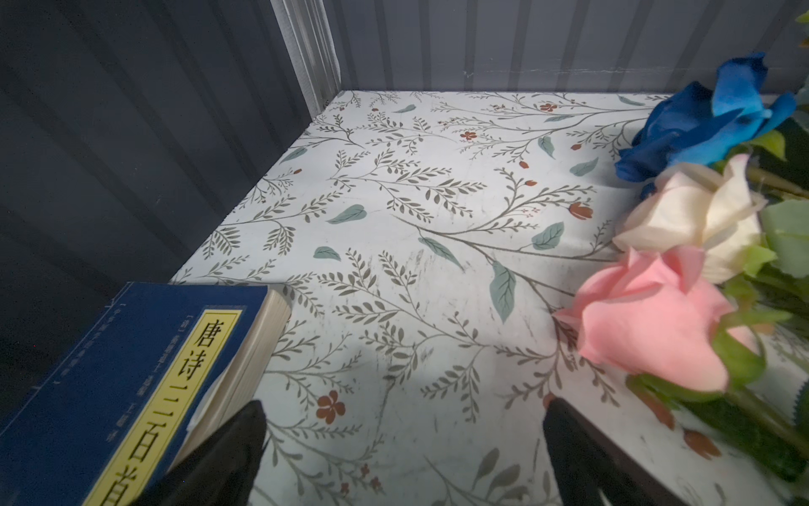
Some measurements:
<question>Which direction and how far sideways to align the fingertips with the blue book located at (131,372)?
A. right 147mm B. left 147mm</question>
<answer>B. left 147mm</answer>
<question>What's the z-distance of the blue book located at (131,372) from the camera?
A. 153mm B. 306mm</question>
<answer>A. 153mm</answer>
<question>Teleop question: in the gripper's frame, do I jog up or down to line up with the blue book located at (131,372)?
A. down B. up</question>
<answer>A. down</answer>
